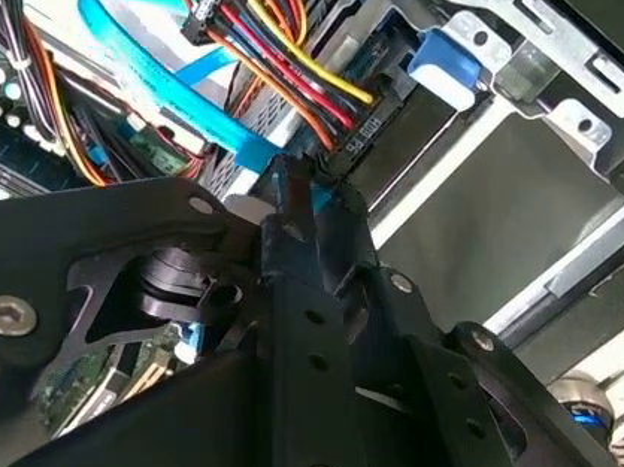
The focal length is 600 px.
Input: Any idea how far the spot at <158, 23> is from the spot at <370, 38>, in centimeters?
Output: roughly 16.6 centimeters
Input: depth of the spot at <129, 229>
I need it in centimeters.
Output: roughly 9.3 centimeters
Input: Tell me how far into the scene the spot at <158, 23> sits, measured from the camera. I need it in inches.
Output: roughly 11.1 inches
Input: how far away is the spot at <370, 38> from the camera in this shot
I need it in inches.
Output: roughly 6.0 inches
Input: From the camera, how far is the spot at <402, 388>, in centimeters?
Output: roughly 9.7 centimeters
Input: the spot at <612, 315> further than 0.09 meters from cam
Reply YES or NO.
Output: YES
